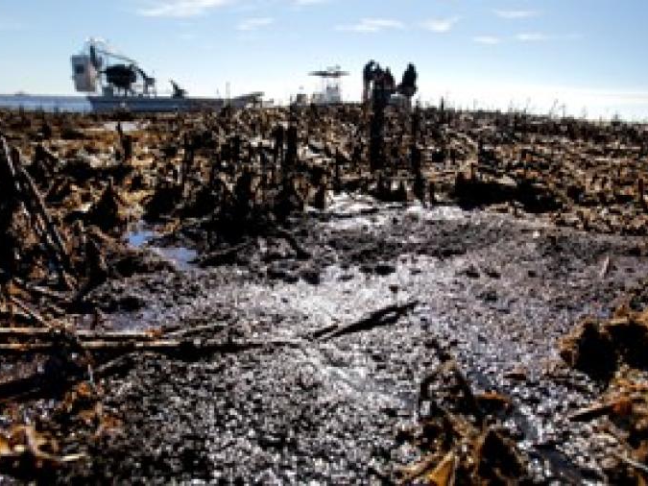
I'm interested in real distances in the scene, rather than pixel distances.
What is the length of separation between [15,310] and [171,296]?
188 cm

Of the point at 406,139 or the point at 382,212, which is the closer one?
the point at 382,212

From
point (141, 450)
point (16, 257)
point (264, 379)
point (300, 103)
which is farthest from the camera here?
point (300, 103)

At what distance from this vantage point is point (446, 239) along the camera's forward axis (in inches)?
415

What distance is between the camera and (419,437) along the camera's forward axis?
4.52m

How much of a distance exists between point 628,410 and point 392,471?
7.10ft

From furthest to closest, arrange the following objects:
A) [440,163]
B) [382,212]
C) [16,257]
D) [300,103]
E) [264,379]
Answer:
[300,103] > [440,163] > [382,212] > [16,257] > [264,379]

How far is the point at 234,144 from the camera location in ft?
45.6

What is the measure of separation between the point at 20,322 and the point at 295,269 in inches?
155

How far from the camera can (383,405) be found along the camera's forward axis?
4.98 metres

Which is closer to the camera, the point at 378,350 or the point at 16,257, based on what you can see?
the point at 378,350

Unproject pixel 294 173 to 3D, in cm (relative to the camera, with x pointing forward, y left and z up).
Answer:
(1385, 73, 170)

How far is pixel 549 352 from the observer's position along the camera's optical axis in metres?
6.13

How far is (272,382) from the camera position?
5227 mm

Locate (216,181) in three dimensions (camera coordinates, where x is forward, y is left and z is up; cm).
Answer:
(1233, 234, 135)

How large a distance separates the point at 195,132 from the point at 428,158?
8.00 metres

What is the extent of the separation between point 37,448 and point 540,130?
113 ft

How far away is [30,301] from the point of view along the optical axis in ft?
22.6

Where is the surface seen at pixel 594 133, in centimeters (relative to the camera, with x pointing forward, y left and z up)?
(3409, -1619, 657)

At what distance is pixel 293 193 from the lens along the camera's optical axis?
503 inches

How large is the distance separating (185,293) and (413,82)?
58.6ft

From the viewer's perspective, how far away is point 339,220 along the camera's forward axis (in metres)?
12.0

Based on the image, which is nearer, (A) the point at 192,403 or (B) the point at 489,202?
(A) the point at 192,403
